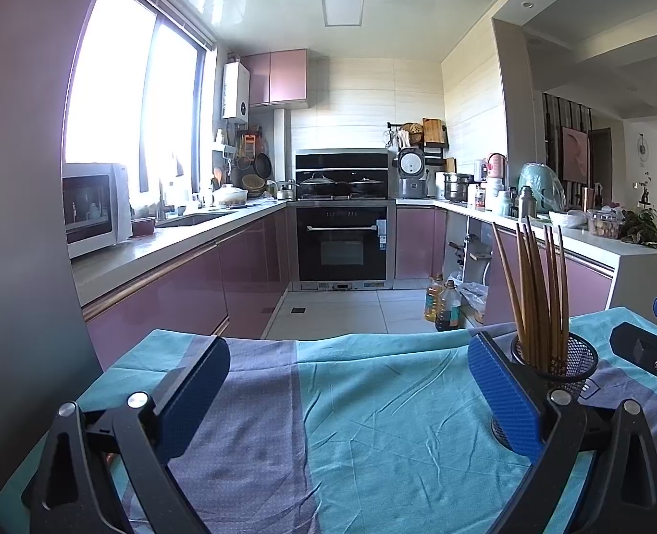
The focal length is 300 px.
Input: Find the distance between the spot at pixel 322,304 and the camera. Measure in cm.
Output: I'd say 235.0 centimetres.
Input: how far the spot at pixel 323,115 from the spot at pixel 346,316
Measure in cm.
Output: It's about 195.4 centimetres.
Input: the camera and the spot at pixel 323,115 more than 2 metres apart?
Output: Yes.
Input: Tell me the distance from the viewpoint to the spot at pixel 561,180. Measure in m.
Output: The depth is 2.724 metres.
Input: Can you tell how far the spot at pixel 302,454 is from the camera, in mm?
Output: Approximately 231 millimetres.
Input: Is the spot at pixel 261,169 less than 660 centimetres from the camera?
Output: Yes.
